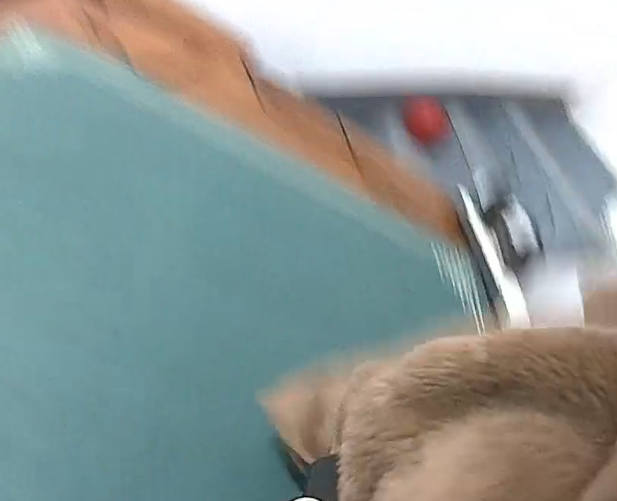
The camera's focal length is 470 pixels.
What's the camera's distance to the spot at pixel (x=451, y=140) (m)? Digits only.
=> 1.968
What's the camera's distance to the teal mat @ (x=59, y=351) (m)? Digits only.
=> 0.320
What's the camera's distance to the spot at pixel (x=58, y=282) (m)? Digits only.
=> 0.355
